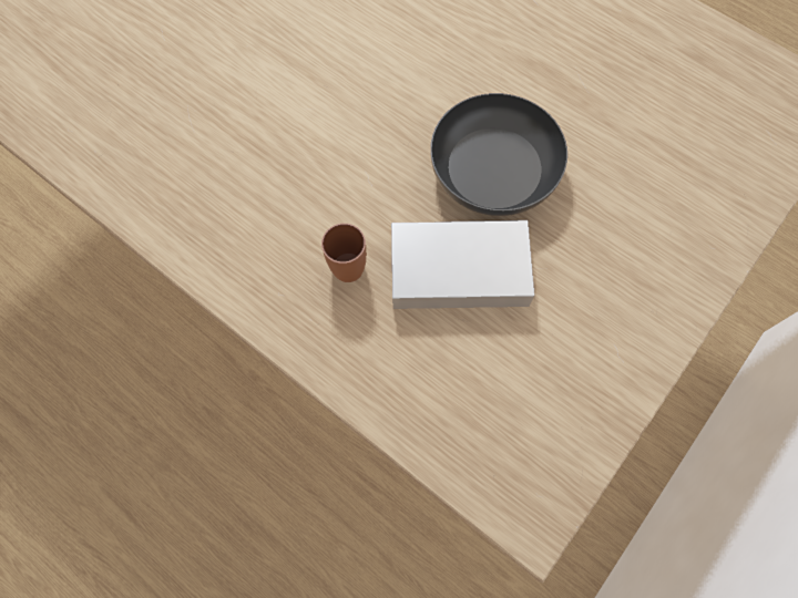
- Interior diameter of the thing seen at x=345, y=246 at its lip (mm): 49 millimeters
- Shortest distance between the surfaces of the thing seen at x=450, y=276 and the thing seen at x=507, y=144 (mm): 9 millimeters
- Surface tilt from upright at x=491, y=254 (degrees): 90 deg
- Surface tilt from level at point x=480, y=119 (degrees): 43 deg
